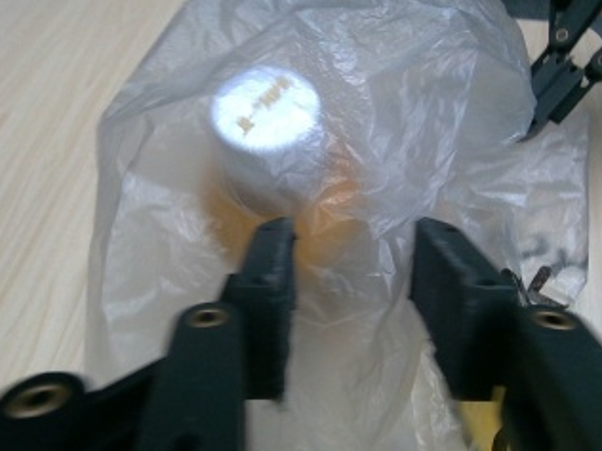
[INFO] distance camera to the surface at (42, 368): 25 centimetres
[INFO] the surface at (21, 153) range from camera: 33 centimetres
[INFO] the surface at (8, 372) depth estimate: 25 centimetres
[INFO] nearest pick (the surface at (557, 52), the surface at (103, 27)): The surface at (557, 52)
